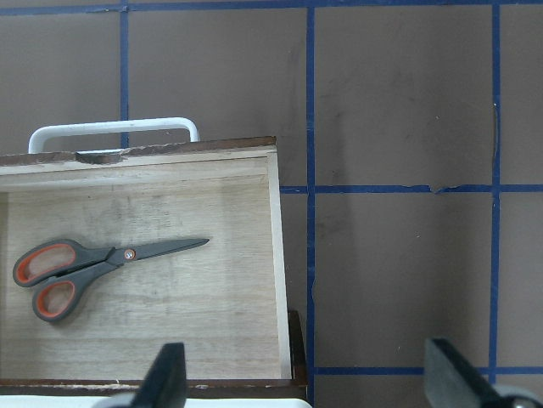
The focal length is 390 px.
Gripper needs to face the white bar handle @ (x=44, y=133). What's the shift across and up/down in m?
left by 0.235 m, up by 0.103 m

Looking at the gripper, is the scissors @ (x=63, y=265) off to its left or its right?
left

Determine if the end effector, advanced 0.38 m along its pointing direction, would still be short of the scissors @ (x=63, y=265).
nope

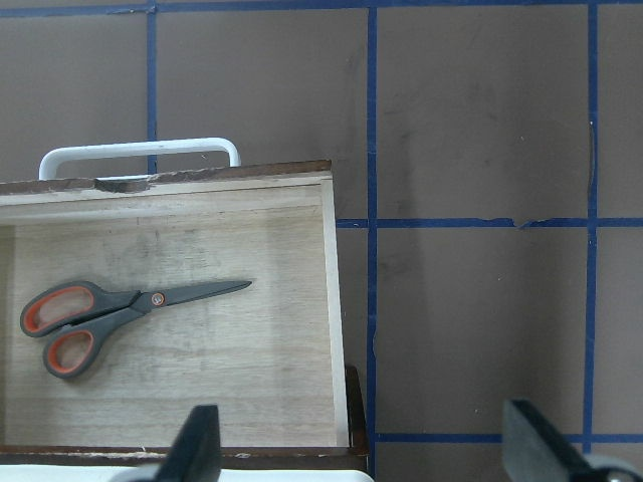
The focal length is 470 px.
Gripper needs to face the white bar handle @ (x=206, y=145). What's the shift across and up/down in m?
left by 0.109 m, up by 0.114 m

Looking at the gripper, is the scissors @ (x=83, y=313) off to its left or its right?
left

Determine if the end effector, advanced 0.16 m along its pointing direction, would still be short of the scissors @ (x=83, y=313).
yep

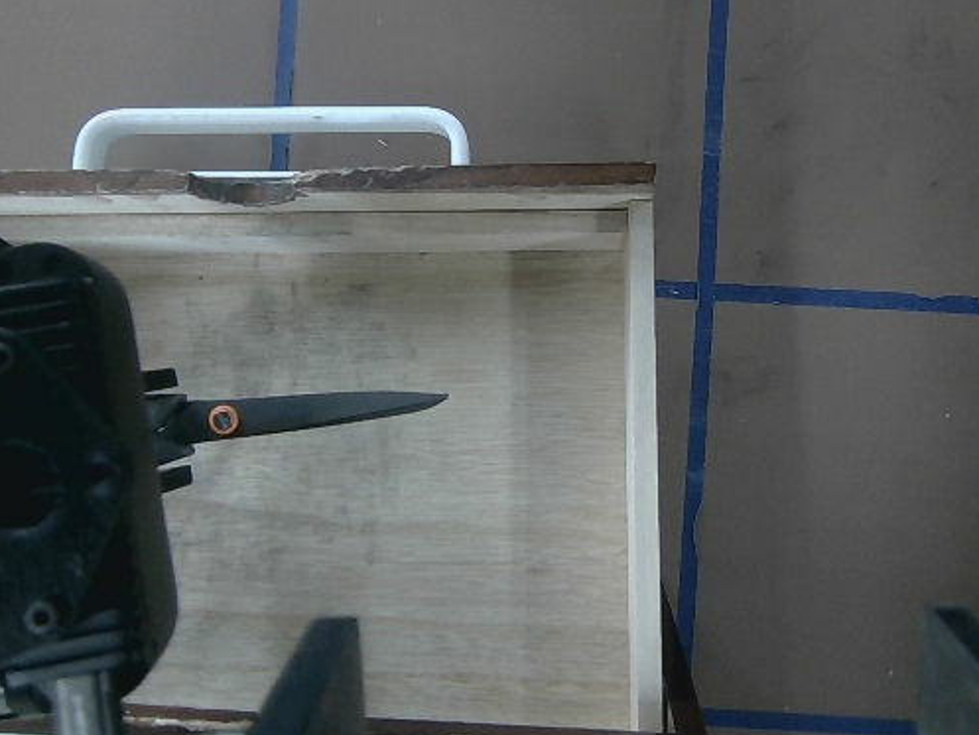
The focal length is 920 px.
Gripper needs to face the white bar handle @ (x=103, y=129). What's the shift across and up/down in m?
left by 0.206 m, up by 0.105 m

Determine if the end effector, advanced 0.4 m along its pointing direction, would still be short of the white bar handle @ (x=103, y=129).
nope

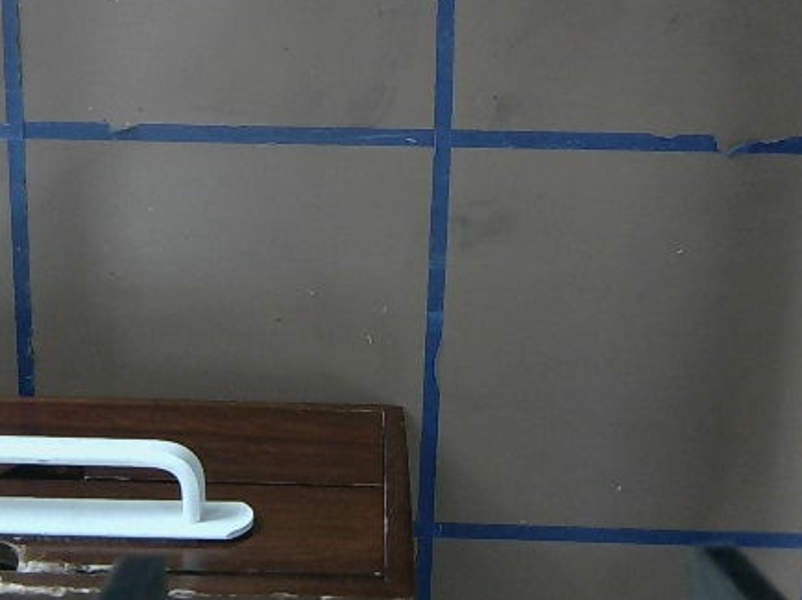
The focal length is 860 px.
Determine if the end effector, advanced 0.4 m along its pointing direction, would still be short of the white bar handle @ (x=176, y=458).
nope

